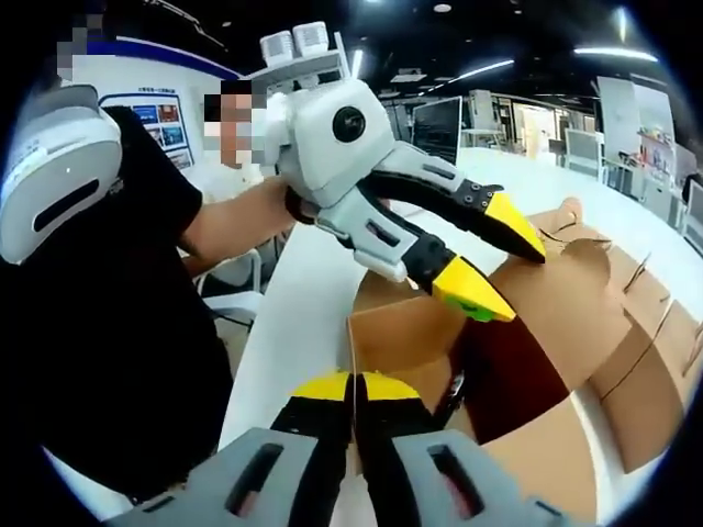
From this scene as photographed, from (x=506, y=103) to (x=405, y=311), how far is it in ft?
19.293

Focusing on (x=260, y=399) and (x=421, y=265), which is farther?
(x=260, y=399)

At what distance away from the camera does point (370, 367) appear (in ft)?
0.537

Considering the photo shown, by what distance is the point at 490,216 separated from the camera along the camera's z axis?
118 mm

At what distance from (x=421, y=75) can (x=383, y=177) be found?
227.23 inches

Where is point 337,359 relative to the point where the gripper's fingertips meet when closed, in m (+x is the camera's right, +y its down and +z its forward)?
(-0.028, 0.036, 0.081)

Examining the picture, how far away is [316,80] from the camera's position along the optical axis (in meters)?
2.636

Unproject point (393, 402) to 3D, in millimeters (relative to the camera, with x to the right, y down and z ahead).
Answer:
(15, 56, 81)

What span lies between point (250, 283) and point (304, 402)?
81.8 cm

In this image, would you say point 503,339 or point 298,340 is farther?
point 298,340

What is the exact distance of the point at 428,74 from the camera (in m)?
3.704

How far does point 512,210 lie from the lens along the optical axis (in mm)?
117

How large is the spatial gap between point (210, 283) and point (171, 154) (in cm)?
153.0

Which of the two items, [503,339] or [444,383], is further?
[444,383]

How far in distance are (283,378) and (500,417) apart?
0.190 meters

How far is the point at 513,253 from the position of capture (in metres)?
0.122

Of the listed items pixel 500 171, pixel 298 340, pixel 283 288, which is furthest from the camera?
pixel 500 171

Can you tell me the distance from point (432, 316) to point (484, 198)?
8.7cm

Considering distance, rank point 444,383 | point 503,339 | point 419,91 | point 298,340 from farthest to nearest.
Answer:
point 419,91 > point 298,340 > point 444,383 > point 503,339

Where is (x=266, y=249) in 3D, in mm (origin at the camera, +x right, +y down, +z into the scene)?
(-307, -51, 758)

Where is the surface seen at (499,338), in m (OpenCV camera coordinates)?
(0.089, 0.046, 0.119)

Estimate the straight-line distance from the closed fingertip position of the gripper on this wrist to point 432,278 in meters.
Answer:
0.057

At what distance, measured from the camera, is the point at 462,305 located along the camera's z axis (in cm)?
11.5

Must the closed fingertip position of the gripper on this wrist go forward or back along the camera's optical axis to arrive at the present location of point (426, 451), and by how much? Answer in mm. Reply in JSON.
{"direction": "back", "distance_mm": 81}

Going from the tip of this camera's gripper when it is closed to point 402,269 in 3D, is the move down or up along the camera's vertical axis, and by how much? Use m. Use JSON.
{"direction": "up", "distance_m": 0.053}

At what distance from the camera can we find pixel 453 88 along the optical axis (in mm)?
3831

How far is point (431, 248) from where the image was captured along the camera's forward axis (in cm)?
12.1
